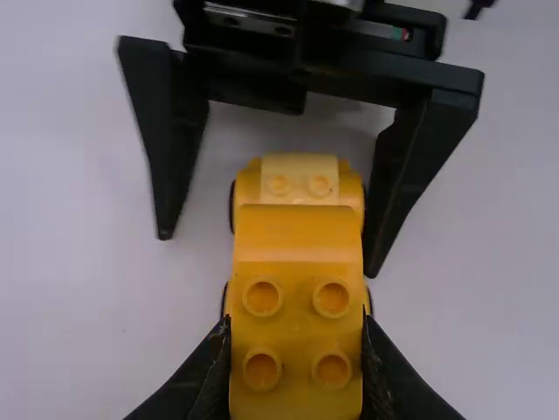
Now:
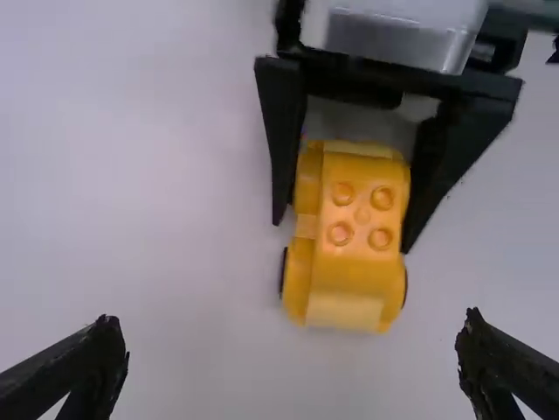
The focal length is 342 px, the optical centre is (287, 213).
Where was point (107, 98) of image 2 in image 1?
[23, 130]
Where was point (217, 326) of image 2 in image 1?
[139, 387]
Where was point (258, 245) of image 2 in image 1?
[191, 283]
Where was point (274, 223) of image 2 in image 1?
moved
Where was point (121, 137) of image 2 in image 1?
[36, 171]
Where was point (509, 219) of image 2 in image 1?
[471, 234]
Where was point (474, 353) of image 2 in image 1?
on the gripper
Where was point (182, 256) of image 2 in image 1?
[101, 303]
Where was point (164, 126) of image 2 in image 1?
[86, 157]
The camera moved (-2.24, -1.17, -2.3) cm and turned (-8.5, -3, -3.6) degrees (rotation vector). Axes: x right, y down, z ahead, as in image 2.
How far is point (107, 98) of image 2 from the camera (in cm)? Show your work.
In image 1: (23, 130)
Lens distortion: small
Corrected for the turn = (23, 130) rotated by (8.5, 3, 3.6) degrees = (45, 62)
Parallax in x = 45 - 107 = -62 px
Pixels from centre = 45 - 287 = -242 px
Depth = (focal length × move right - pixels from centre × move ahead) / parallax = (342 × (-2.24) - (-242) × (-2.3)) / (-62) = (-766.08 - 556.6) / (-62) = -1322.68 / (-62) = 21.3 cm
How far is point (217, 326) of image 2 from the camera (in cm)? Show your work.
In image 1: (139, 387)
Lens distortion: small
Corrected for the turn = (139, 387) rotated by (8.5, 3, 3.6) degrees = (159, 316)
Parallax in x = 159 - 217 = -58 px
Pixels from centre = 159 - 287 = -128 px
Depth = (focal length × move right - pixels from centre × move ahead) / parallax = (342 × (-2.24) - (-128) × (-2.3)) / (-58) = (-766.08 - 294.4) / (-58) = -1060.48 / (-58) = 18.3 cm
